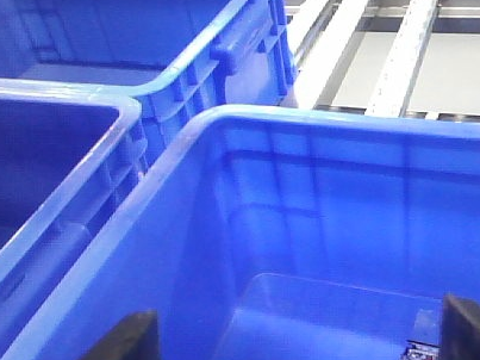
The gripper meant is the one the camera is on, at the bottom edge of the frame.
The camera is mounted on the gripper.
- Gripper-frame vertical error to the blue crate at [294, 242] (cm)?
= down by 11.9
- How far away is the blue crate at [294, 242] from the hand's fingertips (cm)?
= 31.7
